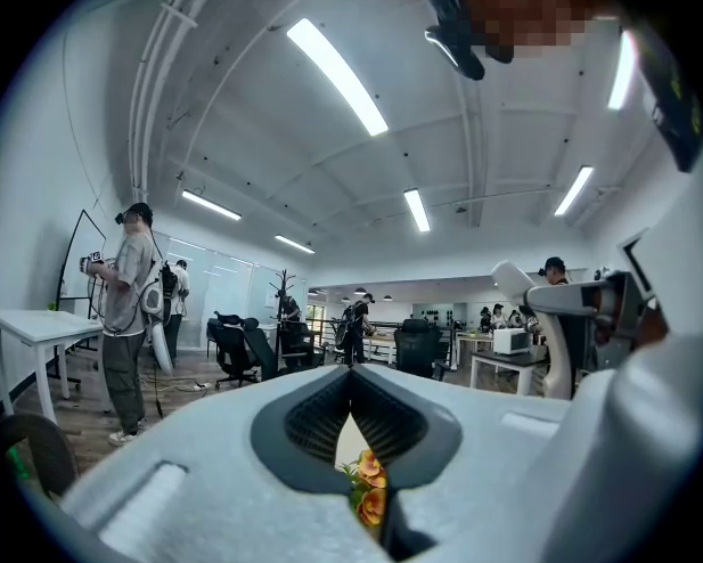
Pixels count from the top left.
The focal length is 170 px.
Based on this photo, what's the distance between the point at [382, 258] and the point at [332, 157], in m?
Just about 2.87 m.
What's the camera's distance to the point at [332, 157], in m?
Its depth is about 2.58 m.
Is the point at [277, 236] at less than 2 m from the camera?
No.
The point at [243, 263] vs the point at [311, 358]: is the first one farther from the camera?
Yes.
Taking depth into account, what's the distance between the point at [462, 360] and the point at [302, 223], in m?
Best guess: 5.77 m.
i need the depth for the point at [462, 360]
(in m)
Around 4.01 m.
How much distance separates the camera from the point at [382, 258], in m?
It's roughly 4.73 m from the lens.
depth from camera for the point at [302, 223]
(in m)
Approximately 4.46 m.
